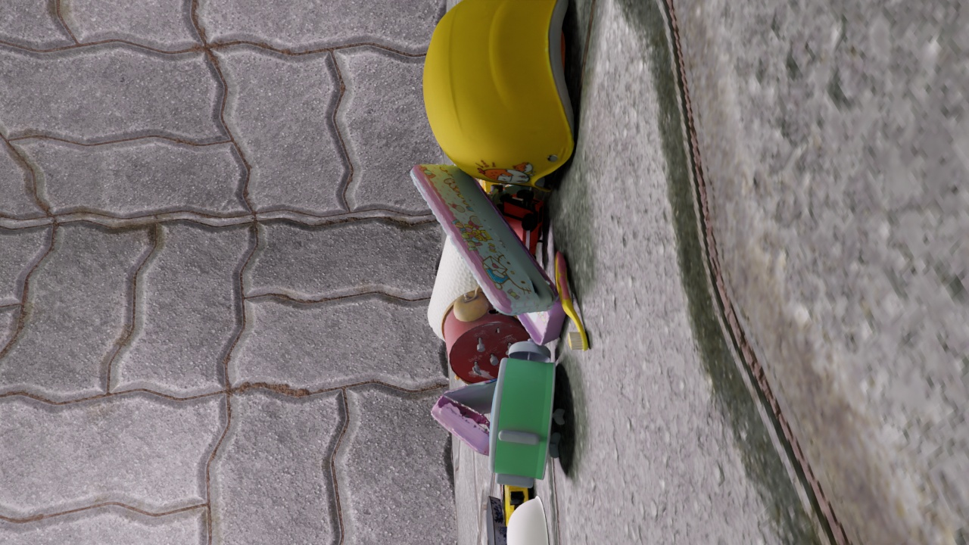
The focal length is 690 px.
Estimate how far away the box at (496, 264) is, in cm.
73.5
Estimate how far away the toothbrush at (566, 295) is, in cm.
66.0
